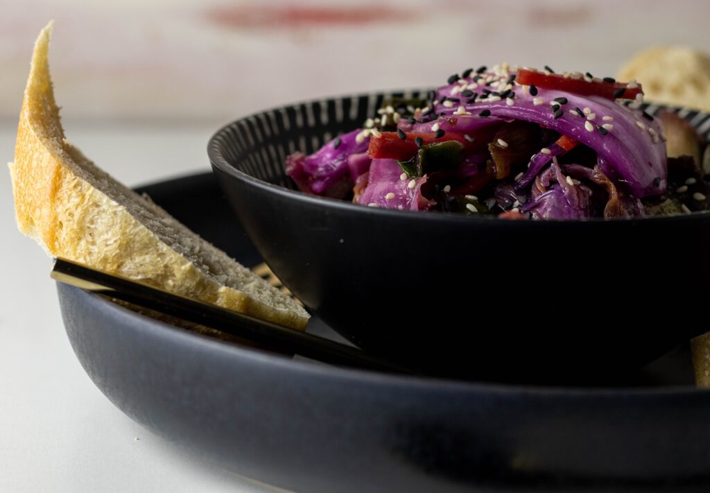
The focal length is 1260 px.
- Distance of the sliced vegetable piece near (578, 85) from the lens?
- approximately 13.4 in
- Distance of the bread slice near (118, 216) from the lens?
- approximately 12.7 in
- Distance of the spot at pixel (293, 208) from the lens?
- approximately 12.1 in
- Distance of the spot at pixel (418, 346) from the lens?
- approximately 12.6 in
- Distance of the spot at pixel (619, 342) from the lens?
- approximately 12.3 in
- Distance of the spot at pixel (611, 335) from the lens?
- approximately 12.2 in
- Please determine how far apart the spot at pixel (418, 346) and the bread slice near (118, 216) are.
- approximately 3.3 in
